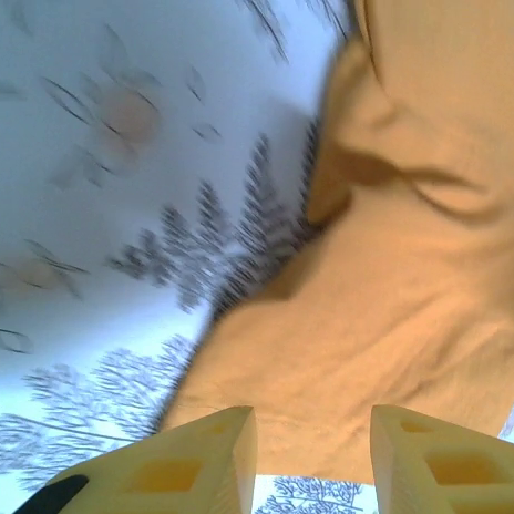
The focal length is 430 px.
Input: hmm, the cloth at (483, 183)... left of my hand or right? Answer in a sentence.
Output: With respect to the fingers, the cloth at (483, 183) is located on the right.
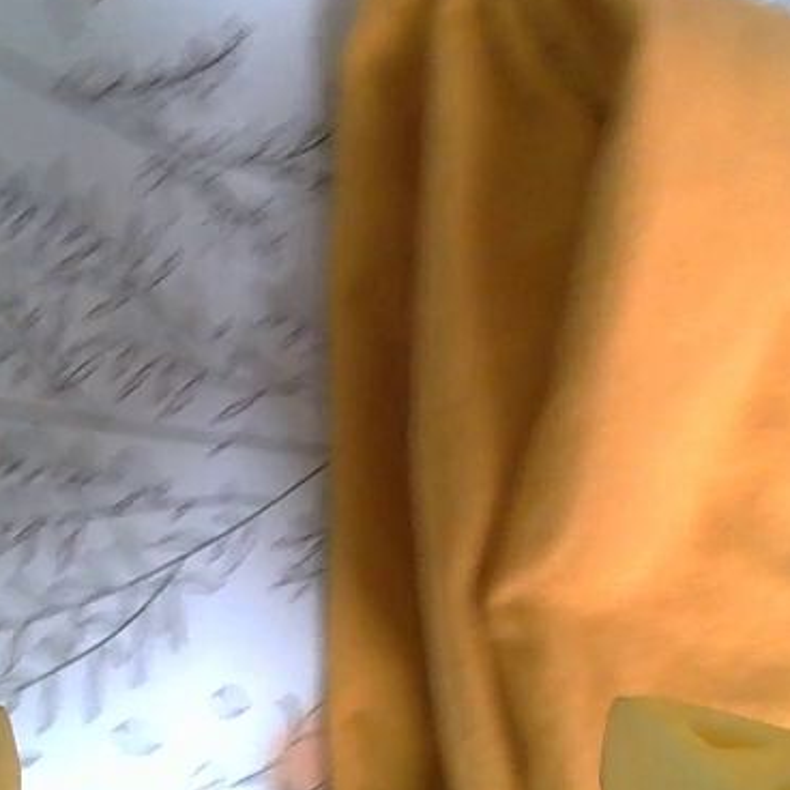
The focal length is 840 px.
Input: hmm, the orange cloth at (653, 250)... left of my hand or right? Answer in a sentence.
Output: With respect to the fingers, the orange cloth at (653, 250) is located on the right.
